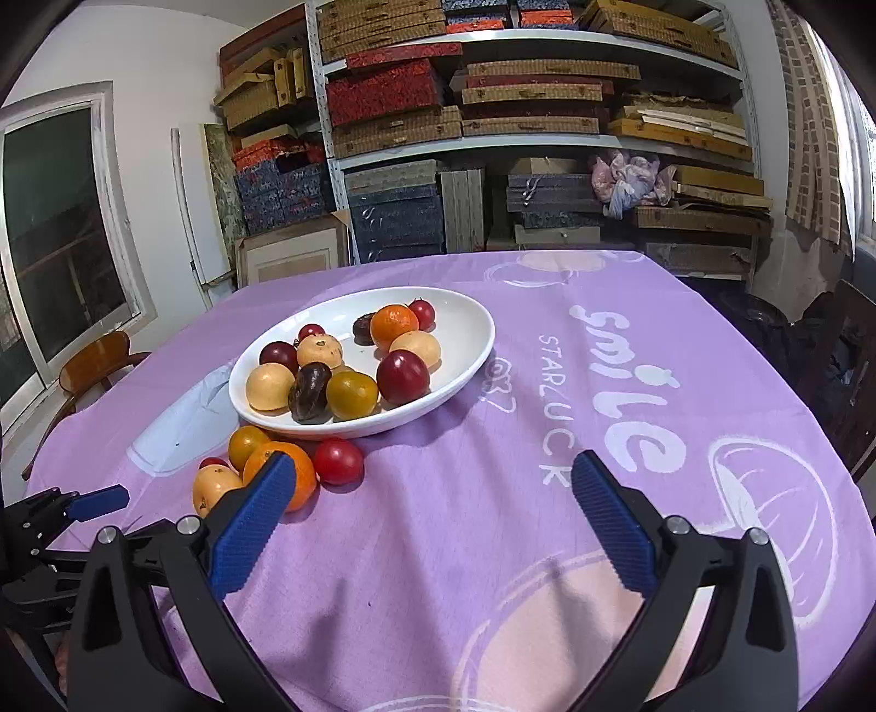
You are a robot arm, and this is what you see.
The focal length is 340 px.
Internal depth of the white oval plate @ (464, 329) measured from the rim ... 32 millimetres
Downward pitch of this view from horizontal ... 31 deg
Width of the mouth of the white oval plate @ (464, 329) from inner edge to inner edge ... 250 millimetres
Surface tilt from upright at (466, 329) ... 55 deg
